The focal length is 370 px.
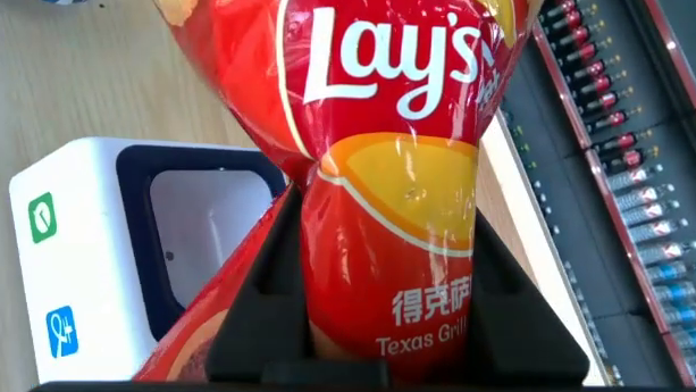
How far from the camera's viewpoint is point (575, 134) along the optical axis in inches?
81.59

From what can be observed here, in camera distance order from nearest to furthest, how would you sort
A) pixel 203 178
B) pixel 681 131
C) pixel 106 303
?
pixel 106 303
pixel 203 178
pixel 681 131

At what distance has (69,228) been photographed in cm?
13.3

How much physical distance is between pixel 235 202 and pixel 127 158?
0.162 feet

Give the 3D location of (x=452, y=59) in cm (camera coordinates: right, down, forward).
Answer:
(1.8, -2.3, 6.2)

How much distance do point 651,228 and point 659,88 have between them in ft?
2.369

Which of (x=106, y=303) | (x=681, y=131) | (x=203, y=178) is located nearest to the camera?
(x=106, y=303)

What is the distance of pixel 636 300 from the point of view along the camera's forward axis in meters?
1.895

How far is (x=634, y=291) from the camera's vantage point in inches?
74.84

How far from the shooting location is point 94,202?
0.131 m

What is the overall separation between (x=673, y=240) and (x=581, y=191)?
1.508 ft

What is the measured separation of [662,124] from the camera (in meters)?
1.865

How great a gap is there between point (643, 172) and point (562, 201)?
0.395 meters

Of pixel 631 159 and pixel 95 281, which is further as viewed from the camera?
pixel 631 159

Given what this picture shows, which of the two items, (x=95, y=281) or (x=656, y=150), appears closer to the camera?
(x=95, y=281)

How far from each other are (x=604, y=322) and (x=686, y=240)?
22.11 inches

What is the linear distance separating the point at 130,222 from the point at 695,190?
242.4 cm

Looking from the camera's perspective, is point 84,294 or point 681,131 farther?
point 681,131

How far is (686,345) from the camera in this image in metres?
1.775

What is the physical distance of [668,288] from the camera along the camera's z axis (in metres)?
1.816

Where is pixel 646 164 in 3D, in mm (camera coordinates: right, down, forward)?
(1536, -164, 1884)

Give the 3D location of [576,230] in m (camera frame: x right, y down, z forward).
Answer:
(1.269, 0.190, 2.044)

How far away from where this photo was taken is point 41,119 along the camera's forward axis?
177 millimetres
